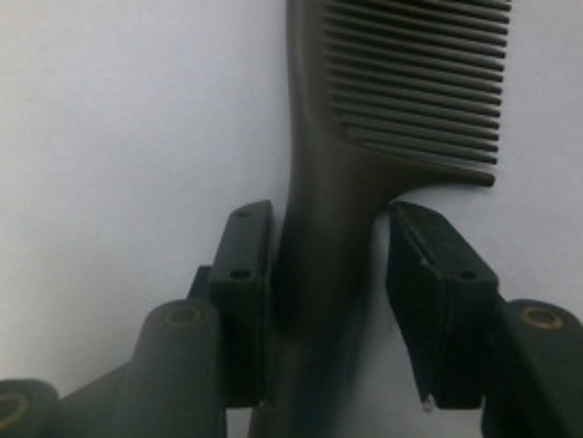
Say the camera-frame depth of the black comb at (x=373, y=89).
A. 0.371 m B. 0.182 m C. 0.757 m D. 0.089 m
D
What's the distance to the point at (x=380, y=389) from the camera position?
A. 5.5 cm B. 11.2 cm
B
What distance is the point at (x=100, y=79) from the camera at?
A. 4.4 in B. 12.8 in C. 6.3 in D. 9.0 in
A
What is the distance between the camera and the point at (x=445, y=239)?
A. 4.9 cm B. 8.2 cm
B
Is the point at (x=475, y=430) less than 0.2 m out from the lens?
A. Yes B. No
A
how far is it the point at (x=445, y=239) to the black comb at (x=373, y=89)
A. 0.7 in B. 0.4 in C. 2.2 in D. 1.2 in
D
